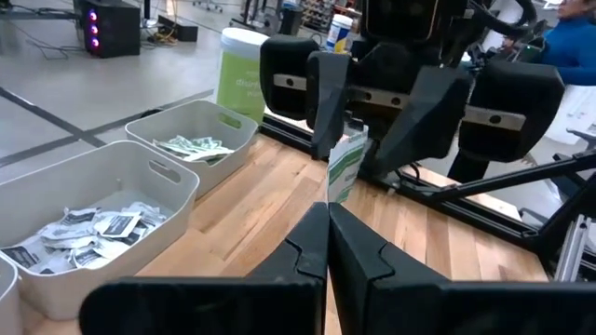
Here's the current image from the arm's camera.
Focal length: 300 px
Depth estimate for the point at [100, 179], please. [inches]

15.9 inches

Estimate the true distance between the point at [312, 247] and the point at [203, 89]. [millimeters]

3376 millimeters

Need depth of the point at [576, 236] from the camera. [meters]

0.529 meters

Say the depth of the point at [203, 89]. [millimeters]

3172 millimeters

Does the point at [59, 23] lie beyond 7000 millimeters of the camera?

Nope

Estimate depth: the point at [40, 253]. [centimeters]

32.3 centimeters

